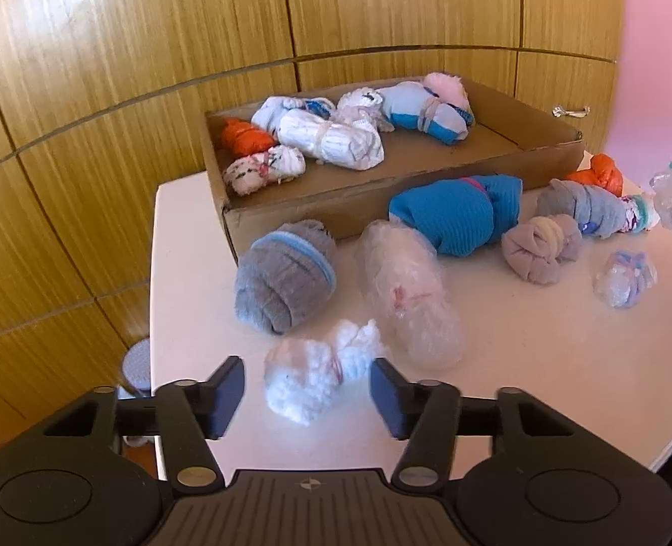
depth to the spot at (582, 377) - 15.4 centimeters
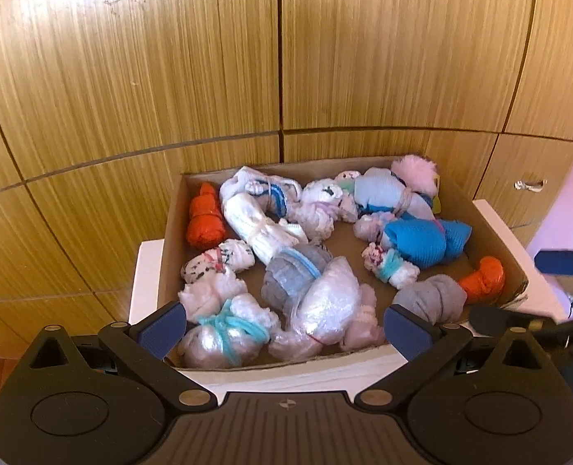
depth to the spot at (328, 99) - 29.7 centimeters
